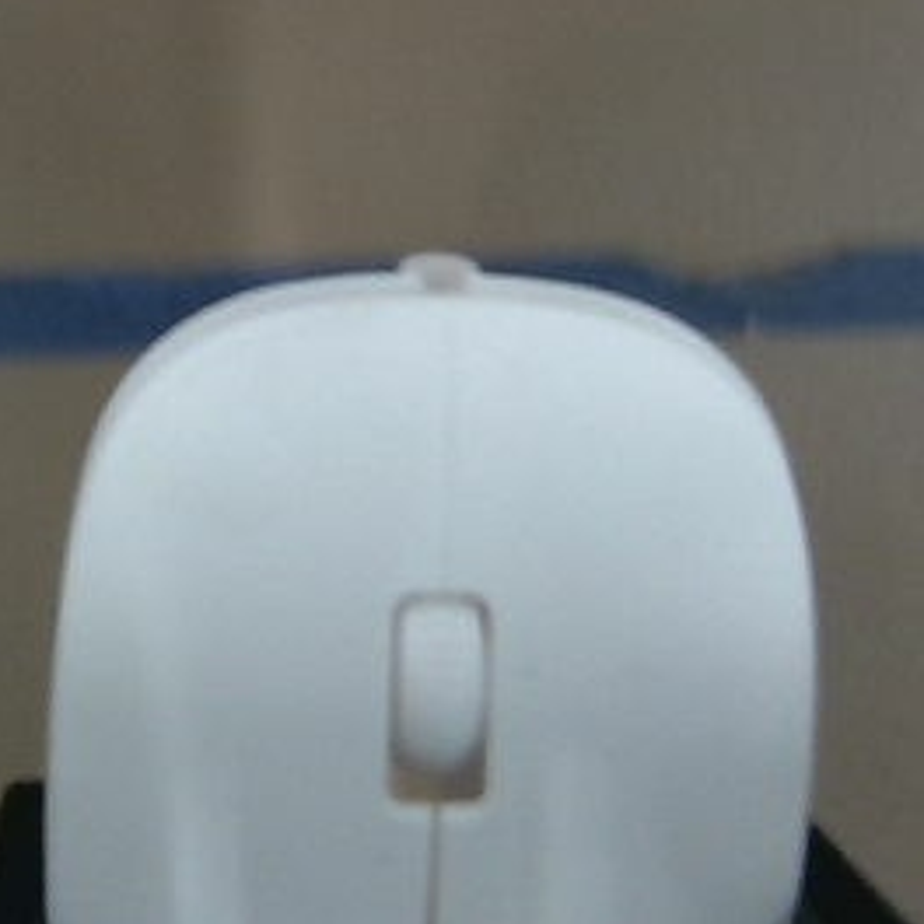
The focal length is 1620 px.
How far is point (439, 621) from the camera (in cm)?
12.6
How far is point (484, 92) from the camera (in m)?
0.17
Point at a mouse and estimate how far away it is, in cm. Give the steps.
Pixel: (435, 684)
Edges: (54, 677), (813, 677)
Size in pixels = 813 - 54 = 759 px
Real size: about 6.0 cm
Distance from the camera = focal length * real size / size in pixels = 1620 * 6.0 / 759 = 12.8 cm
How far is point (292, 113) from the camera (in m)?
0.17
